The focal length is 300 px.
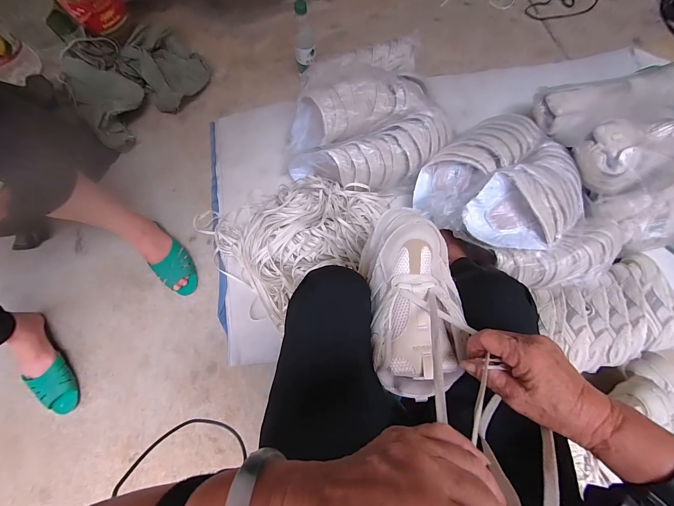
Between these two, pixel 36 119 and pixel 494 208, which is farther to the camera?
pixel 36 119

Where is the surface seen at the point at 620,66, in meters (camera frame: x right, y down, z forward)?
(0.954, -0.627, 1.016)

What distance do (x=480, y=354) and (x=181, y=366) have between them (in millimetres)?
741

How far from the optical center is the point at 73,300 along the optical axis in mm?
828

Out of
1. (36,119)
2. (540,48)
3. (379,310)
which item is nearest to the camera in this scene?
(379,310)

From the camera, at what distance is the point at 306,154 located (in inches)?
31.65

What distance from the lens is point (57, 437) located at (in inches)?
28.99

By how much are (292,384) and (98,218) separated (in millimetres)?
611

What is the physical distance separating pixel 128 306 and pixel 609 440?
964 millimetres

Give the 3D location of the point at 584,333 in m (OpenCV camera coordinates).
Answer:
(0.525, 0.171, 0.639)

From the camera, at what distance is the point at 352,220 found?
72.9cm

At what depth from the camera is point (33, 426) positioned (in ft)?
2.43

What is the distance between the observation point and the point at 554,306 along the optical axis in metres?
0.68

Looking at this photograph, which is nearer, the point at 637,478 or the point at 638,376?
the point at 637,478

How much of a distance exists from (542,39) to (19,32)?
5.799 ft

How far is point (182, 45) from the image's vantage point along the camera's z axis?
99.4 centimetres

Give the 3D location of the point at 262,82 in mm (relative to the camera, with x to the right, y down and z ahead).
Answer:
(-252, -581, 1025)

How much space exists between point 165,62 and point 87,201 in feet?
1.91

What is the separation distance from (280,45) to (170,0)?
1.421 feet

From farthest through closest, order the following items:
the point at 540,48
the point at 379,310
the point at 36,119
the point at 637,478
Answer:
the point at 540,48 → the point at 36,119 → the point at 379,310 → the point at 637,478

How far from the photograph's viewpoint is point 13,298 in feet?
2.67

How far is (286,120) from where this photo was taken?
0.92 meters

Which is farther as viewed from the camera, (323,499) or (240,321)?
(240,321)
